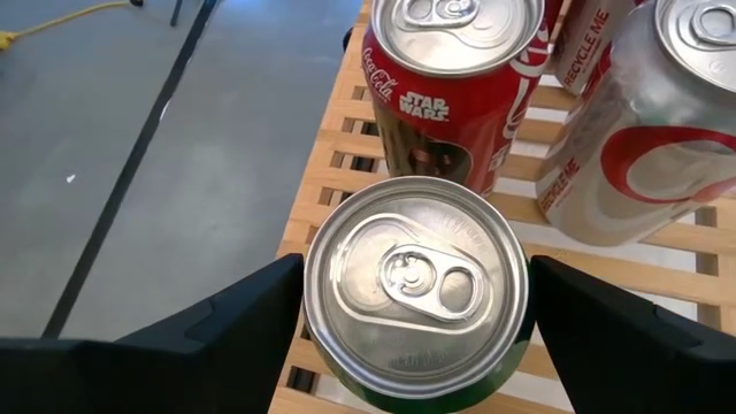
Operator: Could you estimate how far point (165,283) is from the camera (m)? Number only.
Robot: 1.33
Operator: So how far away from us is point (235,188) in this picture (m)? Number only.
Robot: 1.44
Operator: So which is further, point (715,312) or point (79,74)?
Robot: point (79,74)
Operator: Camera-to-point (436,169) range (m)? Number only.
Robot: 0.16
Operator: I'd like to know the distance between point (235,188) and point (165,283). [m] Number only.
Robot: 0.42
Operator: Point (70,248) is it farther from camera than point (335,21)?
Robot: no
